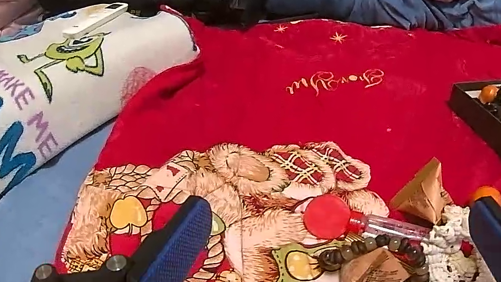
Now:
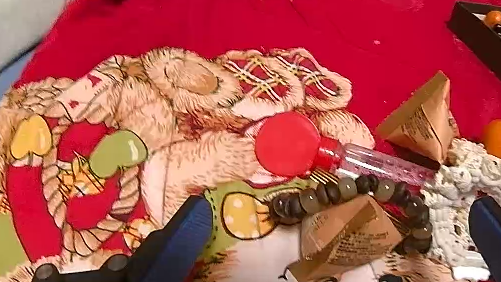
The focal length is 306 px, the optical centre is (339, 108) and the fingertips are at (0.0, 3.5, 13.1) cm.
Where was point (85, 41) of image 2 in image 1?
[149, 132]
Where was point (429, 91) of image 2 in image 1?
[426, 172]
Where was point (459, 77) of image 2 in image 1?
[455, 152]
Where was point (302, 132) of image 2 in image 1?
[336, 207]
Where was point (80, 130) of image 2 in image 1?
[168, 208]
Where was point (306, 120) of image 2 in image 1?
[338, 198]
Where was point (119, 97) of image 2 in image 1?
[195, 184]
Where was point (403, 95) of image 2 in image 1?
[408, 175]
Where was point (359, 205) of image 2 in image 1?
[378, 252]
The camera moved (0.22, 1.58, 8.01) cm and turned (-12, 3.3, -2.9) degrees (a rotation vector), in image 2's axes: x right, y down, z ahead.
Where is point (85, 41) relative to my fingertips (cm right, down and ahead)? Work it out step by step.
Same point in image 1: (149, 132)
Lens distortion: too large to triangulate
Depth by eye ≈ 19.4 cm
Right of the camera ≈ -22.3 cm
Down from the camera ≈ -5.9 cm
Offset = (right, down, depth) - fingertips = (-22.3, -5.9, 19.4) - (0.0, 3.5, 13.1) = (-22.3, -9.4, 6.3) cm
If I closed now, would that point be between the fingertips? no
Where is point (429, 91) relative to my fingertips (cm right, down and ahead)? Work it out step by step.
Same point in image 1: (426, 172)
Lens distortion: small
Corrected for the turn = (426, 172) rotated by (12, -3.3, 2.9) degrees = (404, 110)
Disparity in x = 404 - 429 = -25 px
Pixels from centre = 404 - 339 = 65 px
Depth = (focal length * move right - pixels from centre * move ahead) / disparity = (306 * 0.22 - 65 * 8.01) / (-25) = (67.32 - 520.65) / (-25) = -453.33 / (-25) = 18.1 cm
Right of the camera ≈ 5.5 cm
Down from the camera ≈ -1.1 cm
Offset = (right, down, depth) - fingertips = (5.5, -1.1, 18.1) - (0.0, 3.5, 13.1) = (5.5, -4.6, 5.0) cm
If I closed now, would that point be between the fingertips? no
